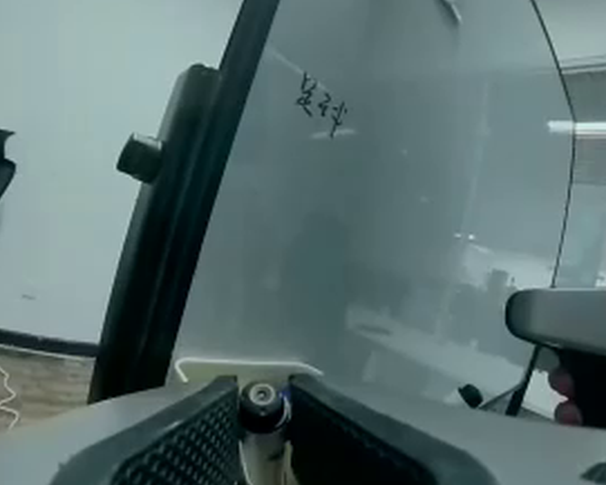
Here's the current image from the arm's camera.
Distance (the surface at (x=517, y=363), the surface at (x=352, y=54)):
93 centimetres.
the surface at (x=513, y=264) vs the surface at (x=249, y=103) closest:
The surface at (x=249, y=103).
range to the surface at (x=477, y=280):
48 centimetres.
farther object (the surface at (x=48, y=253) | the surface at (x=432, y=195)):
The surface at (x=48, y=253).
